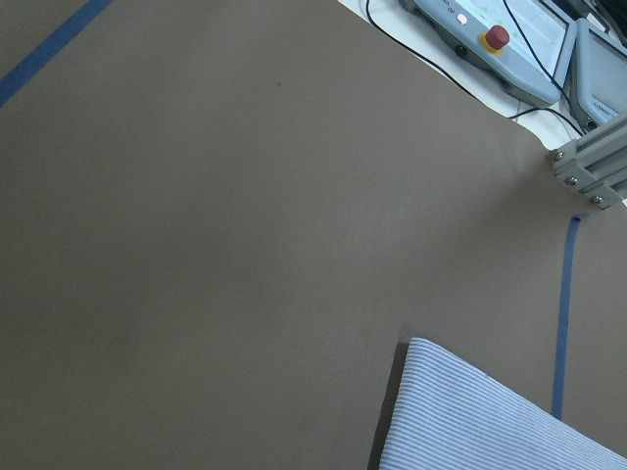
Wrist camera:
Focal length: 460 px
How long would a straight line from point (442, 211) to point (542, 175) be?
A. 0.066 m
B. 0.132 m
B

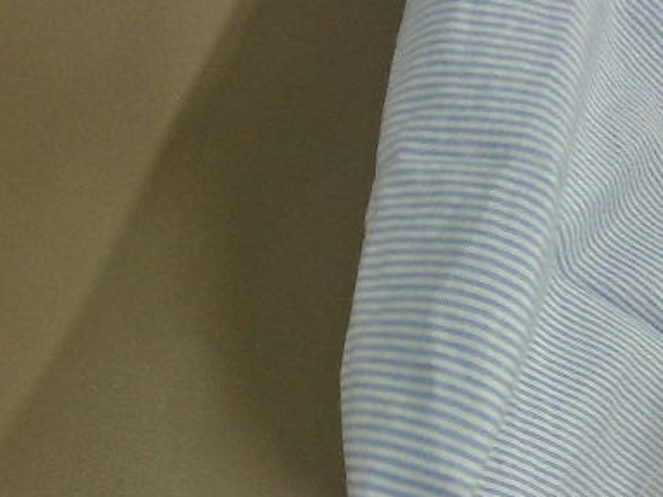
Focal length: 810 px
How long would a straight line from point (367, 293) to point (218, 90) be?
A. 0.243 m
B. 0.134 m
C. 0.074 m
C

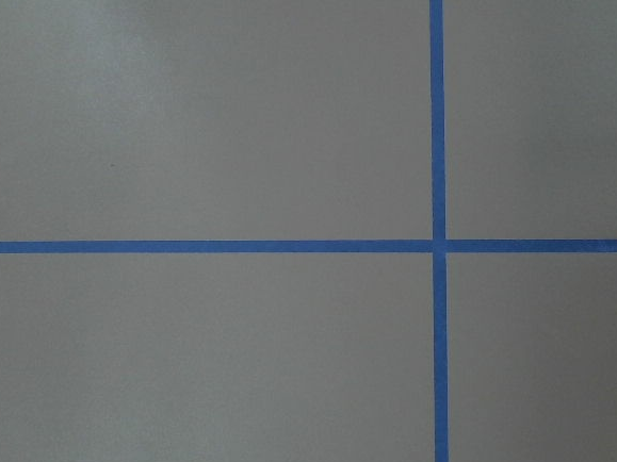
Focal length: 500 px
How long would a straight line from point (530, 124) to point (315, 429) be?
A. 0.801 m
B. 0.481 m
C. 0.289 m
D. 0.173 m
C

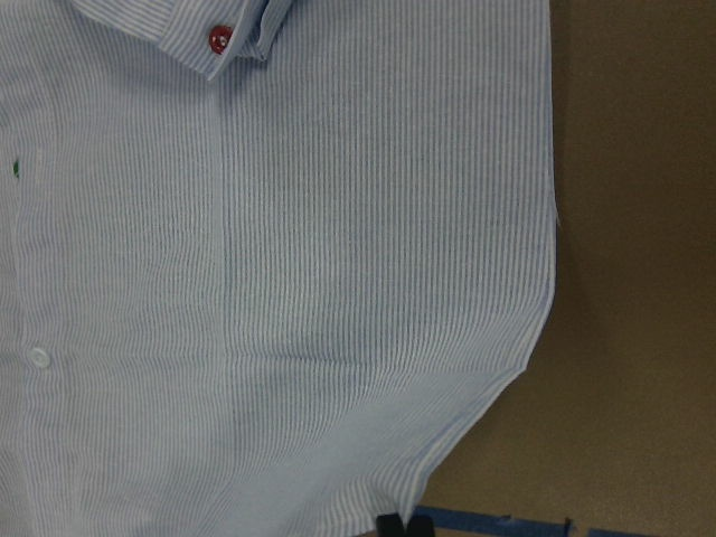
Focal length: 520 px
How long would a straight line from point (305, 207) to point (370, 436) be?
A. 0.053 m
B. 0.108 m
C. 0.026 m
B

